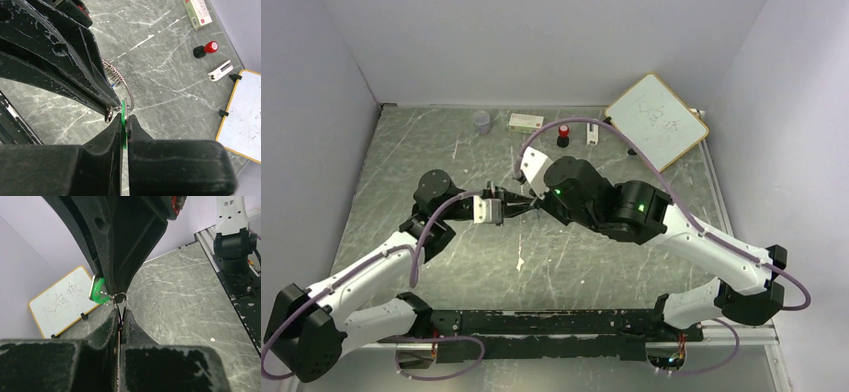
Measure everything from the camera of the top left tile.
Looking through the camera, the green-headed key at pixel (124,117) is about 13 cm away.
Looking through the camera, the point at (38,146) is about 3 cm away.
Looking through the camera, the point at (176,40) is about 53 cm away.
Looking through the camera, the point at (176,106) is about 53 cm away.
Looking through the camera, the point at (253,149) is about 52 cm away.
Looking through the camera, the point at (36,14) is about 8 cm away.
